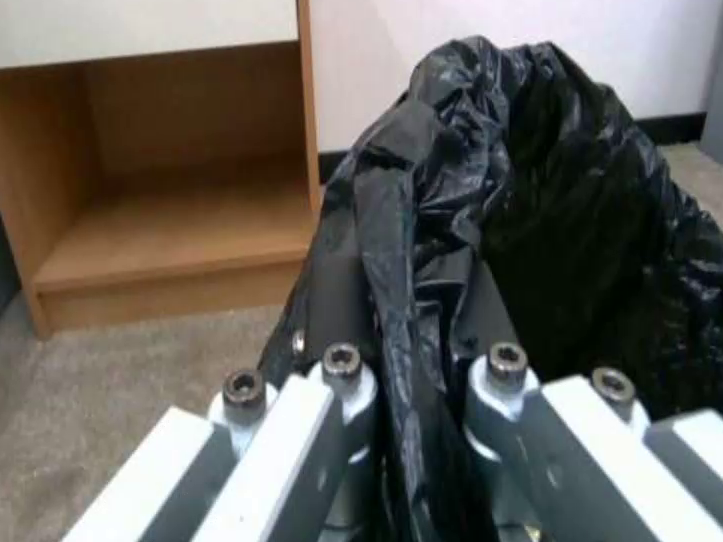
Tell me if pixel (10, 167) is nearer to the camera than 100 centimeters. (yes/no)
yes

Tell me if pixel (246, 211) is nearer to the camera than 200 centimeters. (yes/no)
yes

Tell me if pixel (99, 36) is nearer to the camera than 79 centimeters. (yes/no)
yes

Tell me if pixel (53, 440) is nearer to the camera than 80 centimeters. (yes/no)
yes

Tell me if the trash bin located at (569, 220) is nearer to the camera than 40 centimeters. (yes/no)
yes

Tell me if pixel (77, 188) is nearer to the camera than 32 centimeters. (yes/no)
no

